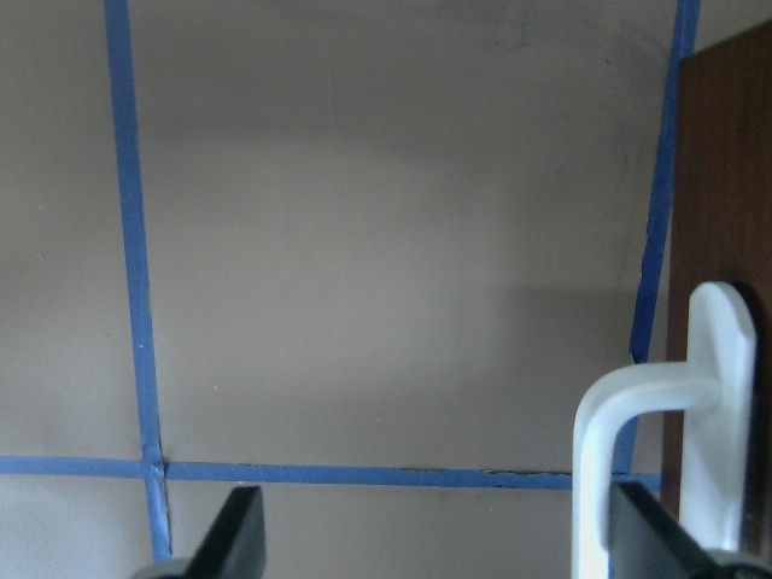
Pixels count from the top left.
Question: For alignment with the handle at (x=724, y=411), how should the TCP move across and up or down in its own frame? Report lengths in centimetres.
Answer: In the gripper's own frame, pointing the fingers straight at the handle at (x=724, y=411) calls for a shift of 9.0 centimeters to the right and 2.1 centimeters up.

